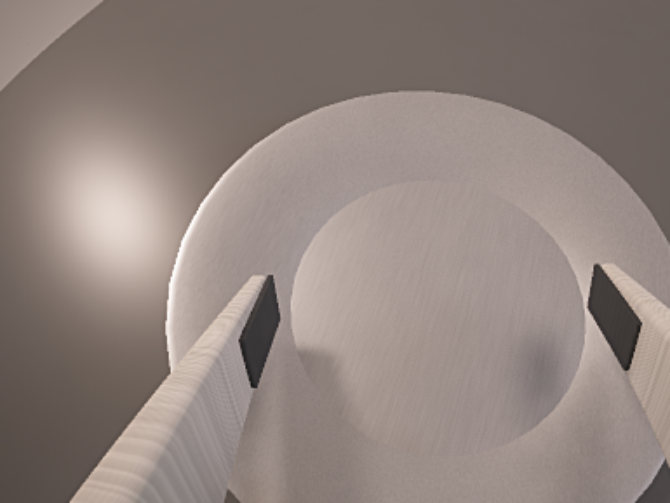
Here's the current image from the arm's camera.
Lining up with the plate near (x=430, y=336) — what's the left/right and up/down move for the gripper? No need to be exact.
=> Left: 0.00 metres, down: 0.02 metres.
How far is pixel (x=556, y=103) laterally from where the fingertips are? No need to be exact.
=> Right: 0.07 metres.
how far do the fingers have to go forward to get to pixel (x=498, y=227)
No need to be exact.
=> 0.05 metres.
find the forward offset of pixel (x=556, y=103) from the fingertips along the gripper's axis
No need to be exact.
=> 0.12 metres.
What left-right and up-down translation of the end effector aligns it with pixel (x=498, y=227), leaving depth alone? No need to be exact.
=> Right: 0.03 metres, up: 0.00 metres.
